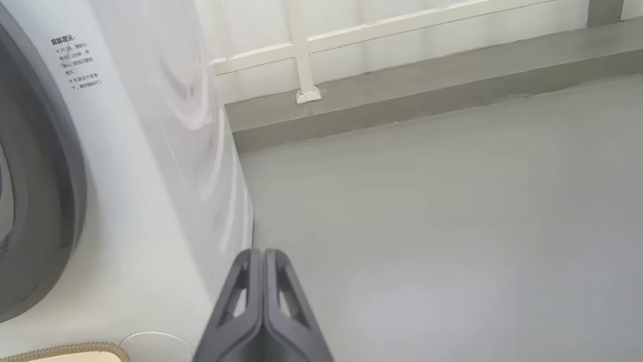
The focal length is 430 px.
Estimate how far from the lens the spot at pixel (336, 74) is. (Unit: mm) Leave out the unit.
1440

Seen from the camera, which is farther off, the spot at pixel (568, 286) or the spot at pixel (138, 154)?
spot at pixel (568, 286)

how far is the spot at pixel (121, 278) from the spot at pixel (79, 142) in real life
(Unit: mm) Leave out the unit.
179

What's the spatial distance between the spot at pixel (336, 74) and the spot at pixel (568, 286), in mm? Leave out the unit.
961

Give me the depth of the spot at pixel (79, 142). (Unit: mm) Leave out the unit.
382

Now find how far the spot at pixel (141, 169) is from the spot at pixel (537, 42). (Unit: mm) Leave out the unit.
1364

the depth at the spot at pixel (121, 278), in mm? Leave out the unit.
472

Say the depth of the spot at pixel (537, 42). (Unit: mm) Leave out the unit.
1431

